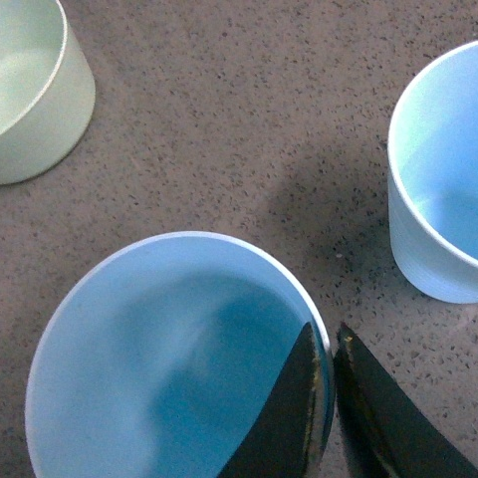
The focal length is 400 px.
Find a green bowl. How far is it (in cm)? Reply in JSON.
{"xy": [14, 90], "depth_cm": 24.3}
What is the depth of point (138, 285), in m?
0.121
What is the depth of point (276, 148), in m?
0.208
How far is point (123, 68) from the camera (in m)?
0.240
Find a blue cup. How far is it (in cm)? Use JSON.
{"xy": [164, 349], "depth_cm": 15.2}
